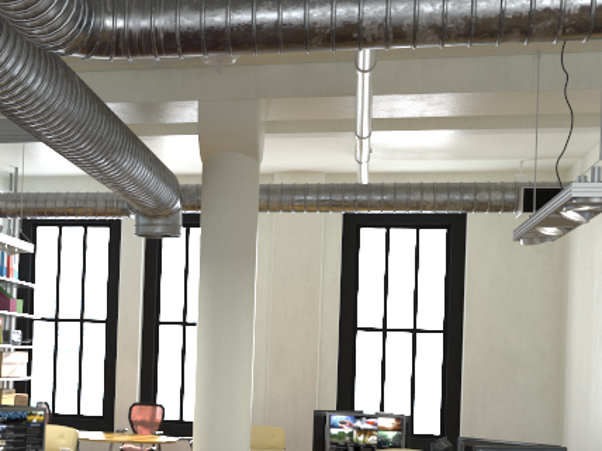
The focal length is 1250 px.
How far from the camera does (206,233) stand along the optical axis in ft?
38.7

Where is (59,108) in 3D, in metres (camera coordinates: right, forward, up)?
(-1.51, 8.12, 0.78)

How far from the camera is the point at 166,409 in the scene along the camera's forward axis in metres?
24.7

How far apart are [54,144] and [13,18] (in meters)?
3.16

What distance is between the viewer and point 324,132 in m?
14.2

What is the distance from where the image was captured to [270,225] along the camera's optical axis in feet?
60.3

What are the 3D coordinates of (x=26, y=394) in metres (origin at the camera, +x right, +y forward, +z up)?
(-3.85, 17.90, -2.43)

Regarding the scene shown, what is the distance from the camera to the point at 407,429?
14305 mm

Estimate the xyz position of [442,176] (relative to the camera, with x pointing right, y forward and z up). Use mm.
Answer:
(1799, 18370, 640)

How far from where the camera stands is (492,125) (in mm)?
14141

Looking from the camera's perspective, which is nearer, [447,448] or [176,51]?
[176,51]

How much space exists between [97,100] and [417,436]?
10.4m

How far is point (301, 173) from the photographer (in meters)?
18.2

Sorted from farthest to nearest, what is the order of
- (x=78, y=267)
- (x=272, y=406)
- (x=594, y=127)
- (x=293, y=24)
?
(x=78, y=267)
(x=272, y=406)
(x=594, y=127)
(x=293, y=24)

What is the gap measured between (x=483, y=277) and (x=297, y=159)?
3.08m

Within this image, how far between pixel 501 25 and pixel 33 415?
667cm

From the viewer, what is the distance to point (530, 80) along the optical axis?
11468 mm

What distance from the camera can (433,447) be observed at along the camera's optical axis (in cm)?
969

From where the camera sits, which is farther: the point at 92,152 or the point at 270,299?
the point at 270,299

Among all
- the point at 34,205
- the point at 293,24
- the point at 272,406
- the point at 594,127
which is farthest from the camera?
the point at 272,406

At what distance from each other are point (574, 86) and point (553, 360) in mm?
7303

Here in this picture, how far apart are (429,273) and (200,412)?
14915 mm

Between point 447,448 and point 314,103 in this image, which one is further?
point 314,103
